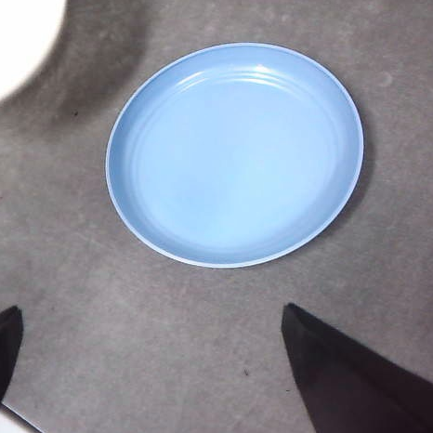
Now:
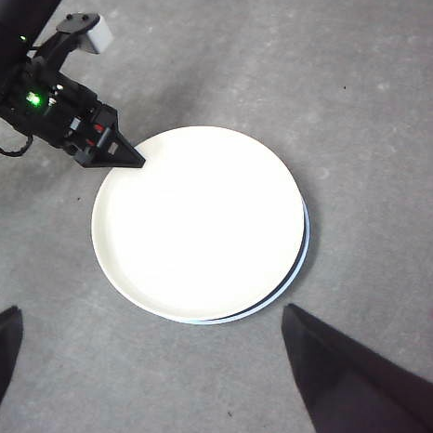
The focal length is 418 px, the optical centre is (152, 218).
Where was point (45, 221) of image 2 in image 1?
[38, 141]
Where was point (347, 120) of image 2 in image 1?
[421, 9]
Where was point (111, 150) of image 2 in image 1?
moved
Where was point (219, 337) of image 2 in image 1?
[238, 283]
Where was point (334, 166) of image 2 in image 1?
[401, 70]
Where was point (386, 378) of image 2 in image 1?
on the gripper
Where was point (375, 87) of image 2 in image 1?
out of view
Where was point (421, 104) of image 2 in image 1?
out of view
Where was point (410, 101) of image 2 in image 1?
out of view
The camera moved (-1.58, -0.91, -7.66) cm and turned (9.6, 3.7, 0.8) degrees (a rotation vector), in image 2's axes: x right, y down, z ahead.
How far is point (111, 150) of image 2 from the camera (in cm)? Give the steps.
In image 1: it moved, so can't triangulate
Depth by eye ≈ 44.8 cm
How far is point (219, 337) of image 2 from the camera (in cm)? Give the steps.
In image 1: (238, 283)
Lens distortion: small
Corrected for the turn = (238, 283) rotated by (-9.6, -3.7, -0.8) degrees = (214, 355)
Parallax in y = 355 − 337 = 18 px
Pixels from centre = 355 − 218 = 137 px
Depth = (focal length × move down − pixels from centre × move ahead) ÷ parallax = (418 × (-0.91) − 137 × (-7.66)) ÷ 18 = (-380.38 − (-1049.42)) ÷ 18 = 669.04 ÷ 18 = 37.2 cm
